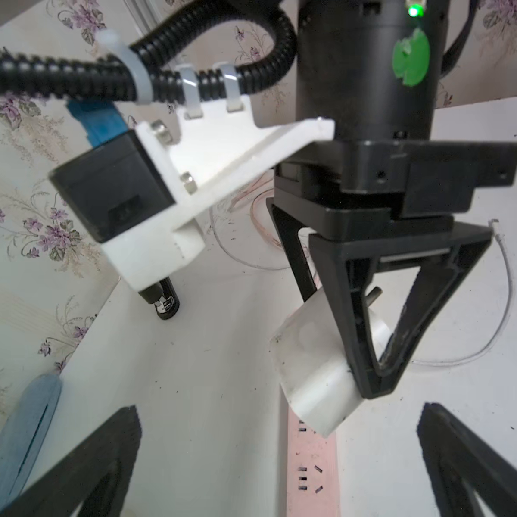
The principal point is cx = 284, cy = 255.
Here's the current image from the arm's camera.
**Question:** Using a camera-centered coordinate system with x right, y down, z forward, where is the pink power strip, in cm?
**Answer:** (2.9, 18.3, 25.8)

